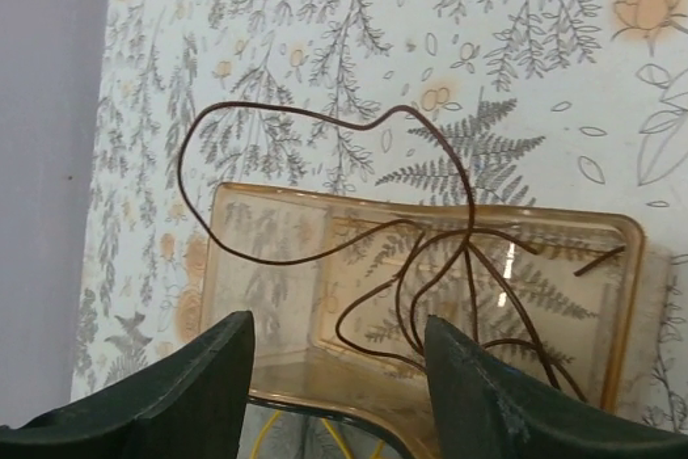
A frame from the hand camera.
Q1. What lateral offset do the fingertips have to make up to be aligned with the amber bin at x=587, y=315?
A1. Right: 8.6 centimetres

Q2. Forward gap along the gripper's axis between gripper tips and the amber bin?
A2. ~1.9 centimetres

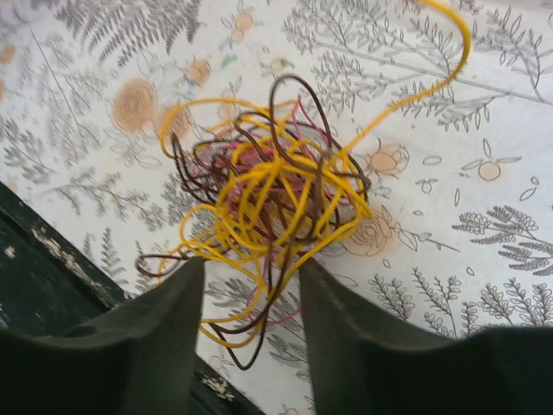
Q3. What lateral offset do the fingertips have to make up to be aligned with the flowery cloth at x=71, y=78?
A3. Left: 15.1 centimetres

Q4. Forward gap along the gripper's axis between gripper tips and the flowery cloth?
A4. ~19.9 centimetres

